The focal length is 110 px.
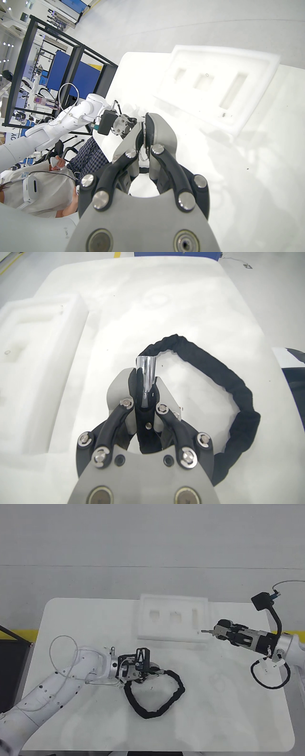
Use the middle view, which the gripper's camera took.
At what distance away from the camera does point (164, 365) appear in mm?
206

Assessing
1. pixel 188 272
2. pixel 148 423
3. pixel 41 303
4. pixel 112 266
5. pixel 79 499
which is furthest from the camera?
pixel 112 266

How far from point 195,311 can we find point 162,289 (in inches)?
4.54

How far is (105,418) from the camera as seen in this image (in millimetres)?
172

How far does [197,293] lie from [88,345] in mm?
302

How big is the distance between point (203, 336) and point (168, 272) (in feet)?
0.868

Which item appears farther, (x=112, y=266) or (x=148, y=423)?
(x=112, y=266)

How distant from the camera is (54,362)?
6.85 inches

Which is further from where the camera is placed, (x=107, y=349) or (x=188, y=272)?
(x=188, y=272)

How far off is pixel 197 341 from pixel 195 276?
0.253 m

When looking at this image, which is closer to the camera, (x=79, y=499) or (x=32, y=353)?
(x=79, y=499)

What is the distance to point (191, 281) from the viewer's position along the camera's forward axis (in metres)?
0.310

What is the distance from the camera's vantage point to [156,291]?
0.293 m

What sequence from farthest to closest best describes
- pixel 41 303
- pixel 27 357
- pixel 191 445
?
1. pixel 41 303
2. pixel 27 357
3. pixel 191 445

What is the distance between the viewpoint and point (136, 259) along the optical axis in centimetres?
36.9

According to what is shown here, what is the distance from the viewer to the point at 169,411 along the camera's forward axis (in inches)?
3.46

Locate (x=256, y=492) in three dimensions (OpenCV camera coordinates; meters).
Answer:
(0.146, 0.149, 0.126)

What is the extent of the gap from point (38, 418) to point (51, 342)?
0.399 ft

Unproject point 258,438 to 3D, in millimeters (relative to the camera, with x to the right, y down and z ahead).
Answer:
(165, 86, 153)

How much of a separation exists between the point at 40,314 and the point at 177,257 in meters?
0.463

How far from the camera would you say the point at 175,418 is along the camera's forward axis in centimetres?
8.3

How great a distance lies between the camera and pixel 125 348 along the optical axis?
224 mm

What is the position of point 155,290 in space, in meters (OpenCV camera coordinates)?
(0.024, -0.237, 0.295)
